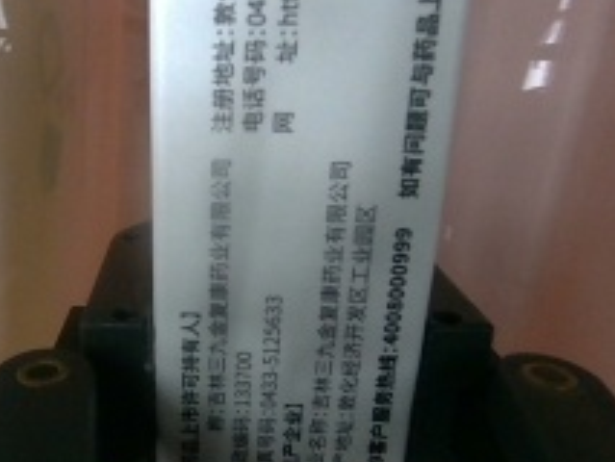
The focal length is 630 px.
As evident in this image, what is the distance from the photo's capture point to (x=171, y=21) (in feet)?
0.195

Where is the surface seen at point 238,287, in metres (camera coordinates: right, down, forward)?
(-0.008, 0.006, 0.069)

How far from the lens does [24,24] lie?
112 mm

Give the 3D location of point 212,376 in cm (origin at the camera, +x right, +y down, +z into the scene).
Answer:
(-1.1, 1.7, 7.2)

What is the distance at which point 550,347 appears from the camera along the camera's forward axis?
235mm

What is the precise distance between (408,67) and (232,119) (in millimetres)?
18

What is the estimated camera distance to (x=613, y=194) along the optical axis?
0.718 ft

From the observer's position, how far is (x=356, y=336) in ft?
0.238

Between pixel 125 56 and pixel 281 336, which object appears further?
pixel 125 56

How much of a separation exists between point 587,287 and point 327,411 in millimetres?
179

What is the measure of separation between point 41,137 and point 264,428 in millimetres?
82

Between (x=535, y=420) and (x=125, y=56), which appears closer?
(x=535, y=420)

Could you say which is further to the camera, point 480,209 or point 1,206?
point 480,209

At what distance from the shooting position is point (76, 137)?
161mm

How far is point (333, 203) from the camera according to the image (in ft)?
0.221

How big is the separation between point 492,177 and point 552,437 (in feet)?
0.508

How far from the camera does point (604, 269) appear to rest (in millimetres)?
227

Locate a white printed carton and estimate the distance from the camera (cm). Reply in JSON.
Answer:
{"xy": [298, 229], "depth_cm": 6.8}
